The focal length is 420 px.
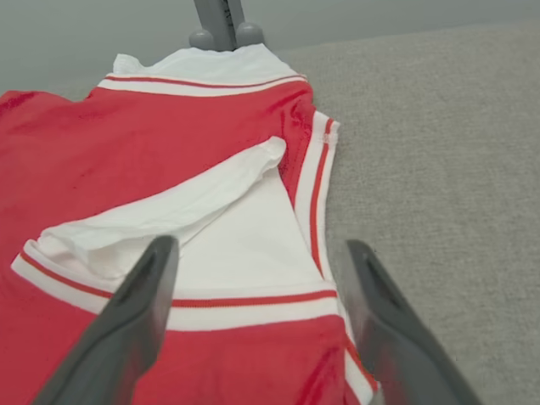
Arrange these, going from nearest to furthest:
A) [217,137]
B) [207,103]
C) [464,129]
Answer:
[464,129] → [217,137] → [207,103]

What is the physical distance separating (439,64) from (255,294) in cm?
21.1

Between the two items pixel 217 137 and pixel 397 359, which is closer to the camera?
pixel 397 359

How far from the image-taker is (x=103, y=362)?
6.7 centimetres

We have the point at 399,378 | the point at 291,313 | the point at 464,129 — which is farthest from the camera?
the point at 464,129

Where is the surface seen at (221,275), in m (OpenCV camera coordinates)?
(-0.023, 0.034, 0.192)

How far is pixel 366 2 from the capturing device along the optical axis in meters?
0.56

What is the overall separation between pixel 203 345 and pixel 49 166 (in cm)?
16.7

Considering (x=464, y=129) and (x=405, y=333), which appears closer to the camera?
(x=405, y=333)

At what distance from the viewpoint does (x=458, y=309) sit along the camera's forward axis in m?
0.17

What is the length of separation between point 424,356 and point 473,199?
0.16 m

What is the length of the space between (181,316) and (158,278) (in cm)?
10.1

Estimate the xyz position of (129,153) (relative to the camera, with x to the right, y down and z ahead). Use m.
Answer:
(-0.089, -0.031, 0.263)

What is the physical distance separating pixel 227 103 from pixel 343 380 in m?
0.20

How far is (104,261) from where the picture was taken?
0.19 metres

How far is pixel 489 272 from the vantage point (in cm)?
18.2

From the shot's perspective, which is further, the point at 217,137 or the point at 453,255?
the point at 217,137

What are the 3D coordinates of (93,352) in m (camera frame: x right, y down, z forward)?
(-0.030, 0.026, 0.069)

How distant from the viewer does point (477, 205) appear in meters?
0.20

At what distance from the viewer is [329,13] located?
571mm

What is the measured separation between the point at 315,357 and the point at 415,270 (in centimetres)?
6.3

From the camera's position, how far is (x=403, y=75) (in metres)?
0.28

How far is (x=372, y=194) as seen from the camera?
0.712 ft
